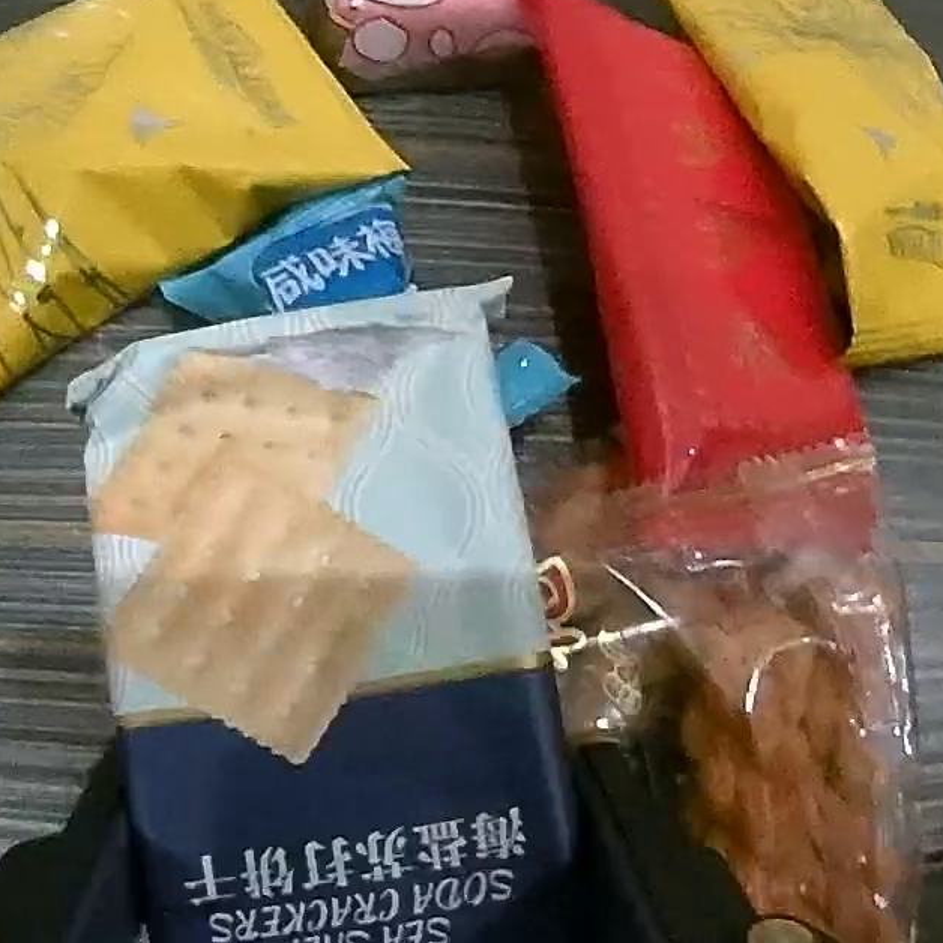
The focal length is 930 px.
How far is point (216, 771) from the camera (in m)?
0.10
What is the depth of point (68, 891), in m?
0.08
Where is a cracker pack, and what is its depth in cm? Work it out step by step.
Pixel: (326, 629)
Opposite edges: (131, 796), (558, 722)
Apparent size = √((558 - 131)² + (796 - 722)²) = 433 px
True size ≈ 4.9 cm
Depth = focal length · true size / apparent size = 930 · 4.9 / 433 = 10.5 cm
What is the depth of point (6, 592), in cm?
14.2
